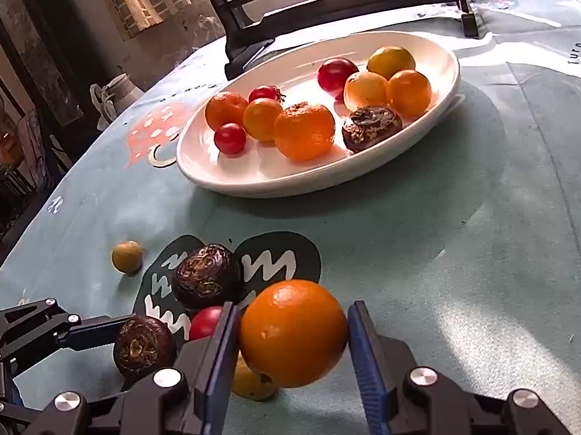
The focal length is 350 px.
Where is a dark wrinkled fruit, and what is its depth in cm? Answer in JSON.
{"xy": [208, 277], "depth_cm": 19.4}
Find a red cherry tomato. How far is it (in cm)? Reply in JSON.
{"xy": [230, 139], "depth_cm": 28.9}
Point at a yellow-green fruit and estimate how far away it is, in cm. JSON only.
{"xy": [126, 254], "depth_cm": 25.3}
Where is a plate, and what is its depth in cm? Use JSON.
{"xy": [205, 161], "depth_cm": 29.7}
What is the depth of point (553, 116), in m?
0.186
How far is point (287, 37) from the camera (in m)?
0.544
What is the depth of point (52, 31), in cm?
109.7
